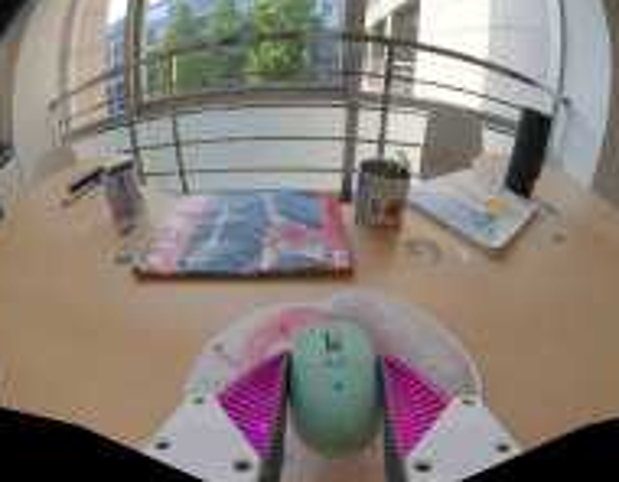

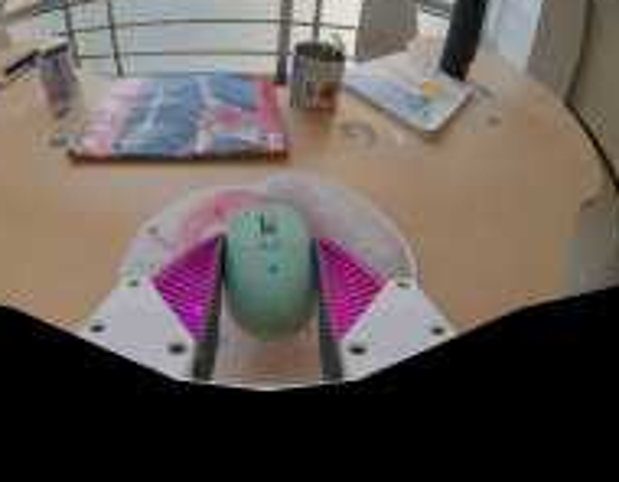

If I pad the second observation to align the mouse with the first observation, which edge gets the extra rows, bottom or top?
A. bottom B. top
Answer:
B
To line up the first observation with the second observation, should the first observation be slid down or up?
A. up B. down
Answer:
A
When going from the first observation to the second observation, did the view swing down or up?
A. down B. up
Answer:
A
